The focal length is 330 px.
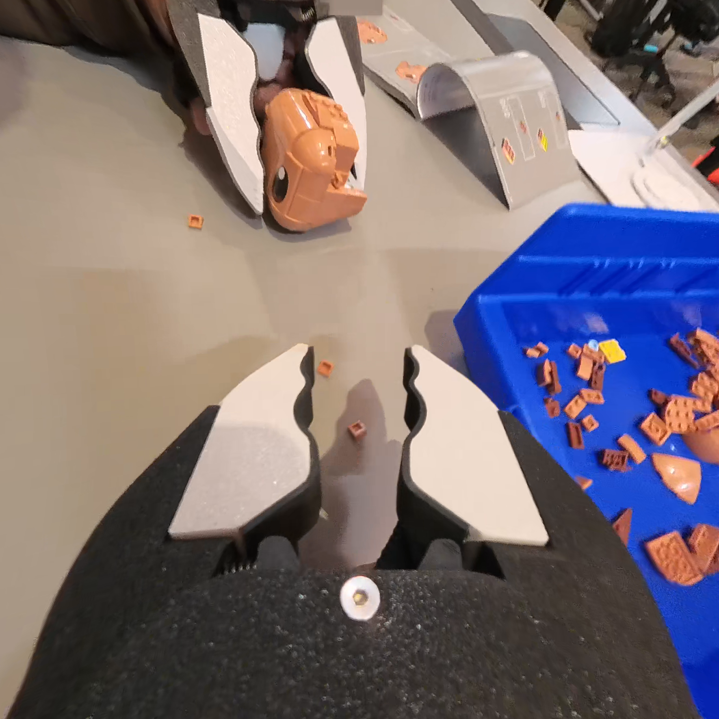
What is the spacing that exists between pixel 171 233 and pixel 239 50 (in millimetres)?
106

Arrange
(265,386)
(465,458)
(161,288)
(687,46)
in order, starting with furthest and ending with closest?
(687,46) → (161,288) → (265,386) → (465,458)

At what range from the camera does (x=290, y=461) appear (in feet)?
0.249

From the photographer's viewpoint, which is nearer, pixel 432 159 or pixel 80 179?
pixel 80 179

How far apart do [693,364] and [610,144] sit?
296mm

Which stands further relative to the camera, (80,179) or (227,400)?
(80,179)

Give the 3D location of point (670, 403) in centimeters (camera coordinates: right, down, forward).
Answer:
(21.0, 3.1, 22.1)

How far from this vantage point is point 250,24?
7.77 inches

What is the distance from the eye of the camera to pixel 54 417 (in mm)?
150

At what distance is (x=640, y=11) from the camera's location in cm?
287.4

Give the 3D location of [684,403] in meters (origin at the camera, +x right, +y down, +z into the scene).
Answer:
(0.222, 0.031, 0.224)

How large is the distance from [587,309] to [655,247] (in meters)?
0.045

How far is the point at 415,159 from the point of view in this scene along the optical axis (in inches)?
11.88

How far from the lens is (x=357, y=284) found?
0.224 metres

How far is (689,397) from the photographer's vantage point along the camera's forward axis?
23.9 centimetres

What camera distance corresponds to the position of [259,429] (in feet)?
0.278

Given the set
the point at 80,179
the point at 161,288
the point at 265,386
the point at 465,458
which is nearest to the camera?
the point at 465,458

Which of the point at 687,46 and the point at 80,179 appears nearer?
the point at 80,179

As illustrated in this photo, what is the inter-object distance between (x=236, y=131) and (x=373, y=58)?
0.859 feet

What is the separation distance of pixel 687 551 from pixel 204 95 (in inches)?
14.41

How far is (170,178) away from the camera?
0.229m

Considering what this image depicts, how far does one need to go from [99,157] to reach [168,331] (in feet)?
0.475

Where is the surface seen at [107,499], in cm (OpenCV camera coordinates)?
(-11.0, 6.1, 14.0)
